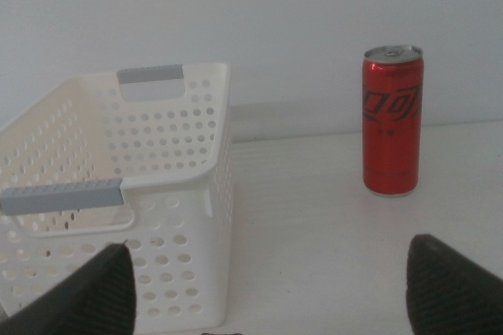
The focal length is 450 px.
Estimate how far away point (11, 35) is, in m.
0.575
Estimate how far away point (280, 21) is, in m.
0.573
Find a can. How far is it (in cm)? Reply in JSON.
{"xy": [392, 121], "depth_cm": 41.0}
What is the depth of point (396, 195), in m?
0.474
